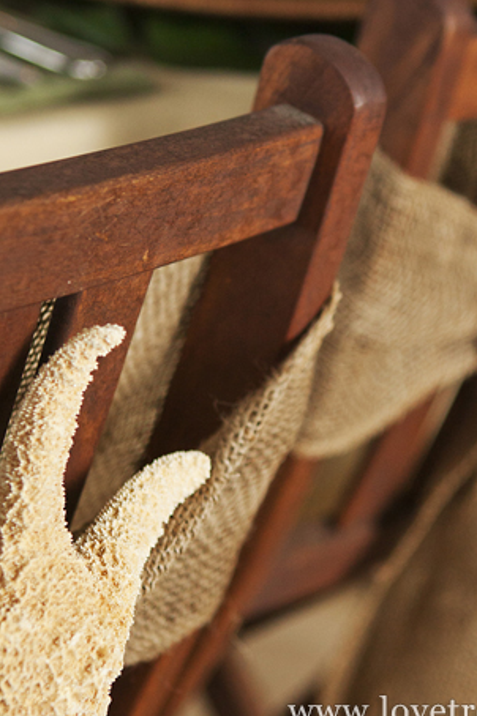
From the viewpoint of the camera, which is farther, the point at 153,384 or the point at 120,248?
the point at 153,384

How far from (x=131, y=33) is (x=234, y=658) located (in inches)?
19.8

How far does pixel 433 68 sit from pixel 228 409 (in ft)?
0.60

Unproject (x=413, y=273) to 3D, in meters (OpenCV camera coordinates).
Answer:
(0.09, -0.04, 0.65)

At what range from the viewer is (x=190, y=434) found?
0.59 meters

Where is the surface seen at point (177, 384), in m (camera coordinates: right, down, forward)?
(-0.03, 0.01, 0.59)

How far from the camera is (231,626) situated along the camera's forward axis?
0.72 meters

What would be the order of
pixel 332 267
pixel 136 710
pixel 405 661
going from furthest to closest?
pixel 405 661
pixel 136 710
pixel 332 267

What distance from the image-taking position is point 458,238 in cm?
66

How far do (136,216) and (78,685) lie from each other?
178mm

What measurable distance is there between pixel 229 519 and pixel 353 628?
1.20 ft

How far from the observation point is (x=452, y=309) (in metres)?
0.68

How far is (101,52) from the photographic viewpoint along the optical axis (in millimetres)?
748

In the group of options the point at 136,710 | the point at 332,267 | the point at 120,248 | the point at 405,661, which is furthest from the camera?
the point at 405,661

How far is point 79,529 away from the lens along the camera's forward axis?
1.86 feet

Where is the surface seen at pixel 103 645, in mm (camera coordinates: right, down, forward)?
(-50, 108, 494)

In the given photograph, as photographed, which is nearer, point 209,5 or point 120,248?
point 120,248

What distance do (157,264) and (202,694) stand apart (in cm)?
72

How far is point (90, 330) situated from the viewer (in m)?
0.46

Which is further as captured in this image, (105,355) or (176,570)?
(176,570)

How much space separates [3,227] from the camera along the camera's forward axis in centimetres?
40

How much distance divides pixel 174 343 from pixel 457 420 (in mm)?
323

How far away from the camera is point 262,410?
533mm
